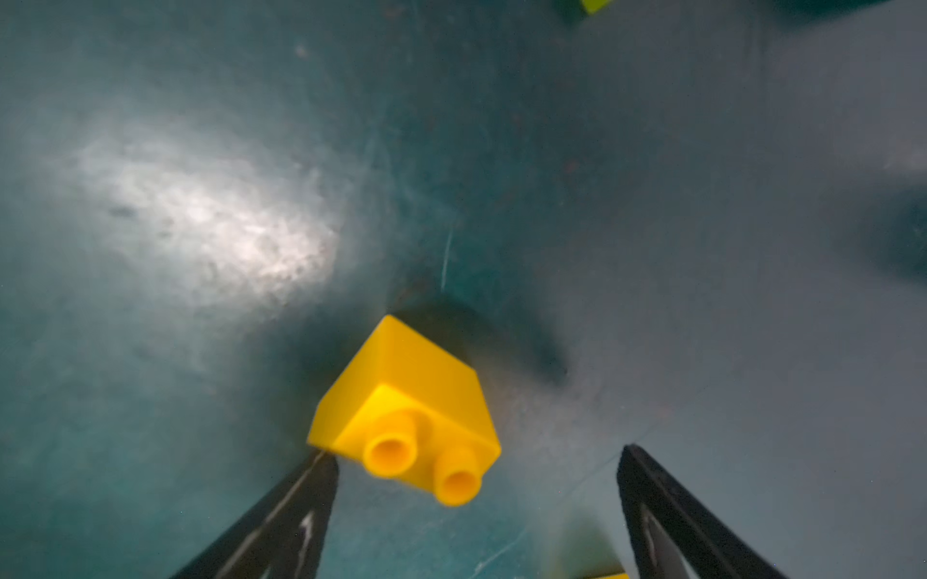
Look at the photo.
Tell me the sideways distance I'd have to cover to line up with the small yellow lego brick @ (403, 419). [millimeters]
13 mm to the left
Am I supposed to move up or down in my camera frame to point at the small yellow lego brick @ (403, 419)?
(A) down
(B) up
(B)
